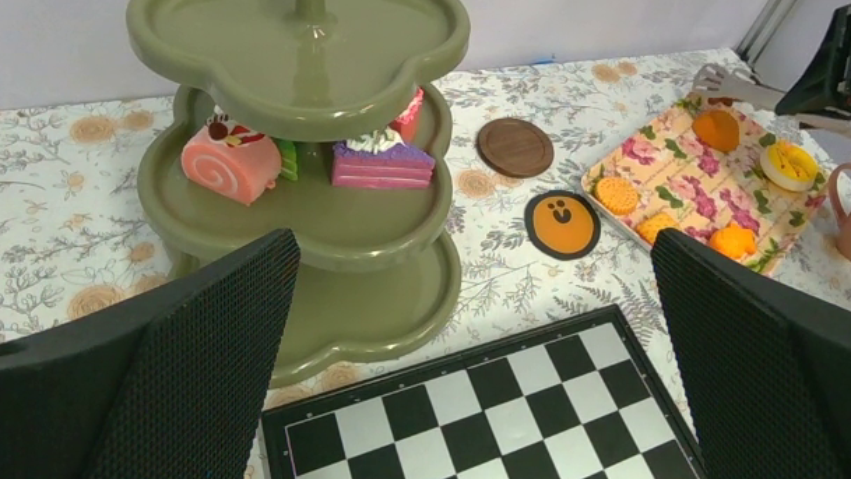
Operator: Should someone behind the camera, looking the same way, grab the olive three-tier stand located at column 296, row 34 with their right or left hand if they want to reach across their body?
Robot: right
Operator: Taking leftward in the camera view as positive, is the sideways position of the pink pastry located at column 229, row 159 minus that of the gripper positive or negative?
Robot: positive
